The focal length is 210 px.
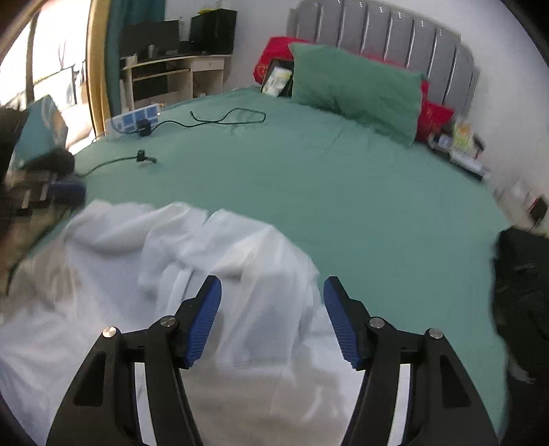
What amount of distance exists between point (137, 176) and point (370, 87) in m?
0.921

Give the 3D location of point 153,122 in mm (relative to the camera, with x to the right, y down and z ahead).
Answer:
(-356, -320, 512)

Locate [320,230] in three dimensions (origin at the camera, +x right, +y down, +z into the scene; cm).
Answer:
(6.6, 0.3, 28.2)

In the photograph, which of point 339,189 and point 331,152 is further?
point 331,152

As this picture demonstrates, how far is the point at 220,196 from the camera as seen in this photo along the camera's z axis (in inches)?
12.36

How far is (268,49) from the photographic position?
96.2 centimetres

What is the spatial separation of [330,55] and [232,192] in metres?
0.929

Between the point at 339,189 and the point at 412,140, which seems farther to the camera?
the point at 412,140

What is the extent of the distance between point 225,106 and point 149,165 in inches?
19.17

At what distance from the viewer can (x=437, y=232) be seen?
12.14 inches

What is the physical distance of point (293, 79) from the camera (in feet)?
2.889

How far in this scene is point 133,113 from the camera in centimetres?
47.1

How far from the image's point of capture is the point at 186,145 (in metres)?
0.437

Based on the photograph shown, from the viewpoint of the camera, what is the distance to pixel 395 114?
68.8cm

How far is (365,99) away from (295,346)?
3.137 feet

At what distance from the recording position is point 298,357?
142 mm

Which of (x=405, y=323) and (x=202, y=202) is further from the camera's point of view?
(x=202, y=202)

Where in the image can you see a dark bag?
(521, 284)
